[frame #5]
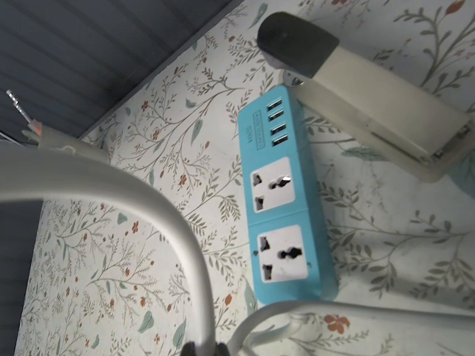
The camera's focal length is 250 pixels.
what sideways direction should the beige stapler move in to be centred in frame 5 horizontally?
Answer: left
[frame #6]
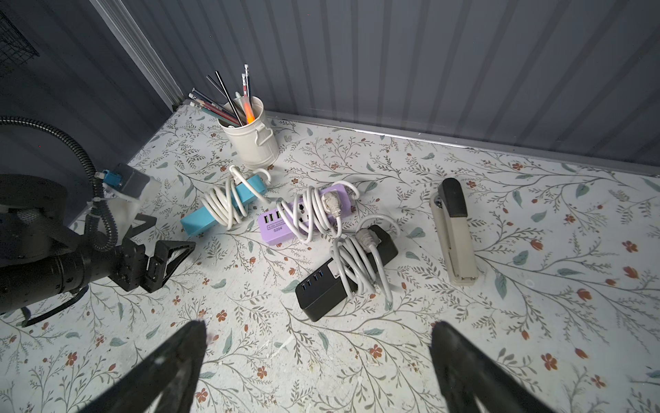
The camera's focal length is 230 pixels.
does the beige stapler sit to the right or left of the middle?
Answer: right
